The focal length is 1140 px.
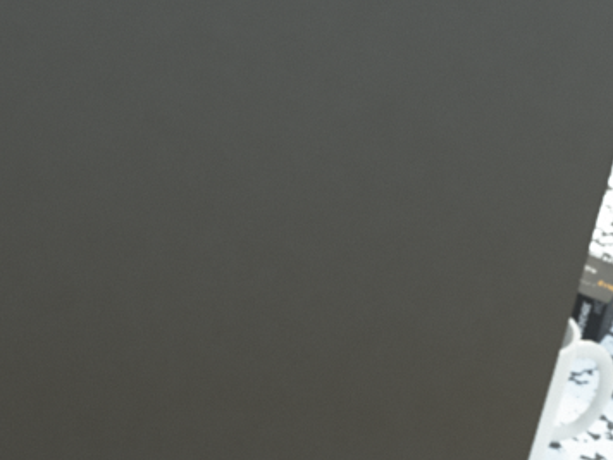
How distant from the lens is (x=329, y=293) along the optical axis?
324 millimetres

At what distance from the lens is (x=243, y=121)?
10.72 inches

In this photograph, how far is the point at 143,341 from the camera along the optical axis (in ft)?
0.931

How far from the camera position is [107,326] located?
27.3 cm

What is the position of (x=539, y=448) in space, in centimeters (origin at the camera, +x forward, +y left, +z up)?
(66.7, -13.7, -12.8)

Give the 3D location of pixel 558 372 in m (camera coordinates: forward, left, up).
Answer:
(0.639, -0.142, -0.081)

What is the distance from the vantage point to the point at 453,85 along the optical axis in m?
0.319

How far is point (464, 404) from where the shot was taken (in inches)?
15.91

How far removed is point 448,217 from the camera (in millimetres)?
346

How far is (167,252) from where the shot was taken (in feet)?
0.904

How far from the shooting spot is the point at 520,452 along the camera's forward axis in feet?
1.483
